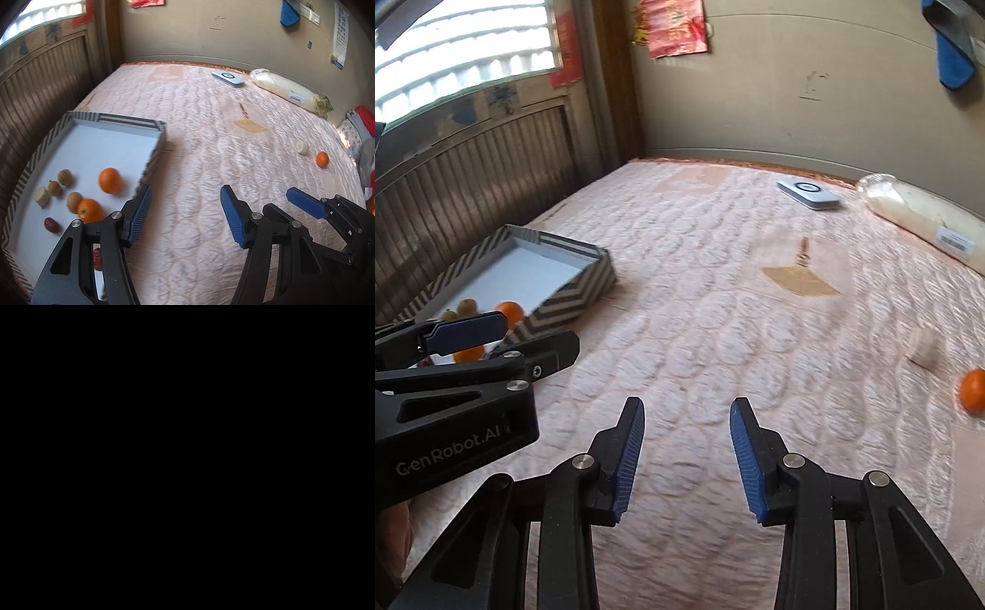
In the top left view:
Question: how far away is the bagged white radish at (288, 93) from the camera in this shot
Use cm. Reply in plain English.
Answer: Measured from the camera, the bagged white radish at (288, 93) is 33.2 cm away.

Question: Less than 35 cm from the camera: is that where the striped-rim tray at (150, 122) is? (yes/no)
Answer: yes

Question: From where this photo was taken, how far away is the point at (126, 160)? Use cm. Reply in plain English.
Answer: Along the camera's viewing axis, the point at (126, 160) is 19.5 cm out.

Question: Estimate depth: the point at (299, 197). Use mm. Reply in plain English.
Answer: The camera is separated from the point at (299, 197) by 112 mm.

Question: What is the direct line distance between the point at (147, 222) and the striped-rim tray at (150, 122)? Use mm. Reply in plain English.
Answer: The straight-line distance between the point at (147, 222) and the striped-rim tray at (150, 122) is 136 mm.

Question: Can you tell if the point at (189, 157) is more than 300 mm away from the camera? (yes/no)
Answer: no

